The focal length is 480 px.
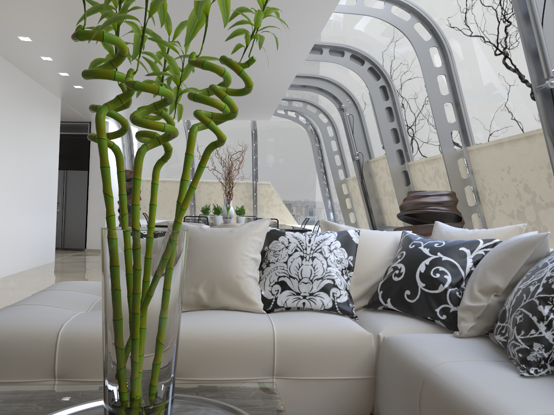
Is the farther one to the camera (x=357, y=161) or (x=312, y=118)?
(x=312, y=118)

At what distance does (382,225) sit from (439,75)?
3243mm

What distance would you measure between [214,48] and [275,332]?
4.33 meters

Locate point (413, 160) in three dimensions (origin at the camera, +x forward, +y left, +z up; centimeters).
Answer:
(642, -182, 63)

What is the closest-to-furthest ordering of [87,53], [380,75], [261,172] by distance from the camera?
[87,53], [380,75], [261,172]

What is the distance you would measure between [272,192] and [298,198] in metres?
0.64

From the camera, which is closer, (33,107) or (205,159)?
(205,159)

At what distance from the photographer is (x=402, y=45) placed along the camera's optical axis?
5628 mm

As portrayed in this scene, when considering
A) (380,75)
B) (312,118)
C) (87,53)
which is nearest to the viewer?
(87,53)

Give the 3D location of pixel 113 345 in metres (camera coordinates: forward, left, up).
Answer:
(1.06, 0.36, -0.30)

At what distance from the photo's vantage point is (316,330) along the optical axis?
218 centimetres

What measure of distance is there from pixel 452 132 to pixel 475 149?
545 mm

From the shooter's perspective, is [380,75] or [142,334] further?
[380,75]

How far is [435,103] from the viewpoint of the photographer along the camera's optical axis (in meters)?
4.94

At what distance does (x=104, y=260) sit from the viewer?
3.51ft

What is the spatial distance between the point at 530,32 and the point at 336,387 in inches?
113

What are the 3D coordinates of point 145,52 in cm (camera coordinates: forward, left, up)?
(135, 37, 44)

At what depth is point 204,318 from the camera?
225cm

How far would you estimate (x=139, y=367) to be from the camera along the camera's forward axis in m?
1.05

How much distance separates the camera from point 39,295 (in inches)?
105

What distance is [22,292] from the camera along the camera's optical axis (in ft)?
17.7

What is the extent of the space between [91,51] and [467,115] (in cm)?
443

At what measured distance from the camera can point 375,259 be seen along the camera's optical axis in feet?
8.88
